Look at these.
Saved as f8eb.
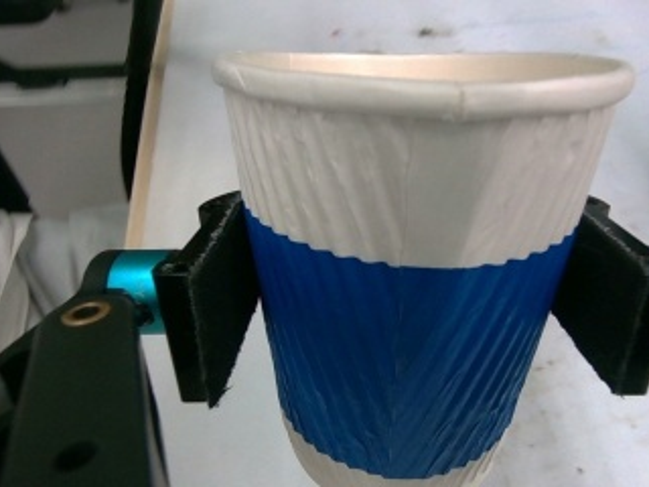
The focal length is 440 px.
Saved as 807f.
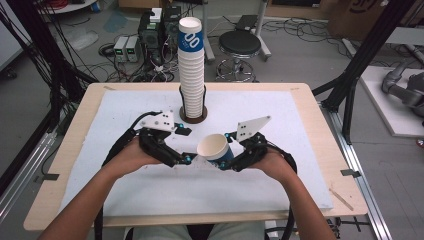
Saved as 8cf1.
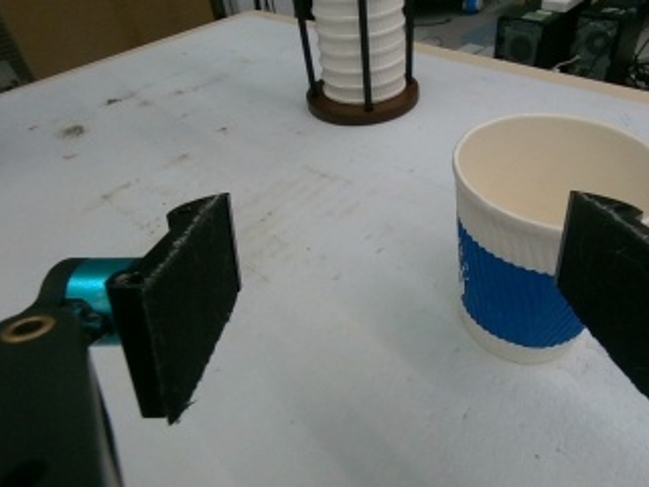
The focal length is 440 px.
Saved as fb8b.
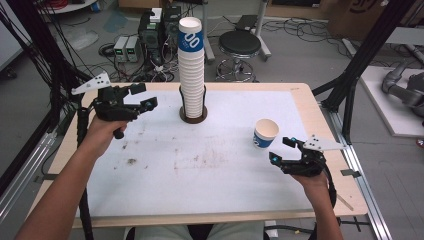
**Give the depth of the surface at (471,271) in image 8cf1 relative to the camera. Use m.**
Somewhere near 0.179 m.

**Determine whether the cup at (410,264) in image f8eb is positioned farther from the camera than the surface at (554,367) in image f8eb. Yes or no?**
No.

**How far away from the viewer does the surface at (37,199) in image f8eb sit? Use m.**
Looks like 1.125 m.

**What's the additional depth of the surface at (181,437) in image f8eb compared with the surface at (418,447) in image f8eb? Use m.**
Around 0.122 m deeper.

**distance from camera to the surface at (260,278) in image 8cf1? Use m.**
The surface at (260,278) in image 8cf1 sits about 0.263 m away.

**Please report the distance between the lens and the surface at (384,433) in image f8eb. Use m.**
Roughly 0.078 m.

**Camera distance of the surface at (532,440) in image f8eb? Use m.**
Looks like 0.190 m.

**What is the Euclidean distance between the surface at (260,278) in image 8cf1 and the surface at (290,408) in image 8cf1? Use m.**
Estimated: 0.086 m.

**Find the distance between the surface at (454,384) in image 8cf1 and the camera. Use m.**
The surface at (454,384) in image 8cf1 sits about 0.195 m away.

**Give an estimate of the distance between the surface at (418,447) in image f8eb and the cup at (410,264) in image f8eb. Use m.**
Around 0.040 m, point to point.

